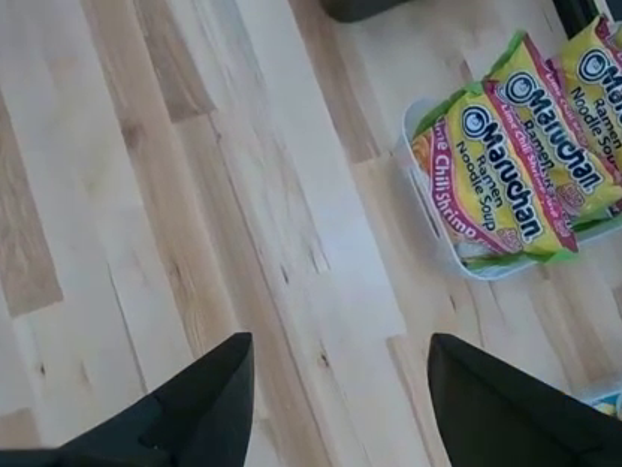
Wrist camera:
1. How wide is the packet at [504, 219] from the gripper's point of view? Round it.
3 inches wide.
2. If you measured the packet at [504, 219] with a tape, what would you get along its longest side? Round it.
My estimate is 5 inches.
